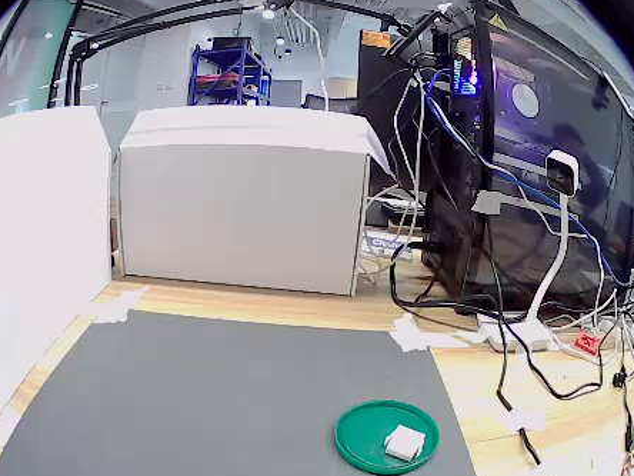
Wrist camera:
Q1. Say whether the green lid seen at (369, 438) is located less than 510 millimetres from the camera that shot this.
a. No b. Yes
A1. b

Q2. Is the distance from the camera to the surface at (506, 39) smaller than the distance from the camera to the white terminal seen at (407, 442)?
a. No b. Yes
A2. a

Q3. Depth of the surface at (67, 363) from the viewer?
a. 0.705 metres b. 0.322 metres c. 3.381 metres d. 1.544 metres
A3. b

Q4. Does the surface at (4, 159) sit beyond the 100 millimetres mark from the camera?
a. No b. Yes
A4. b

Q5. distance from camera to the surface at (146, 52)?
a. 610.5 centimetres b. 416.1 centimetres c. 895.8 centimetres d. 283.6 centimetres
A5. b

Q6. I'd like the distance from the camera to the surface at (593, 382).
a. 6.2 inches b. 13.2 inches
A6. b

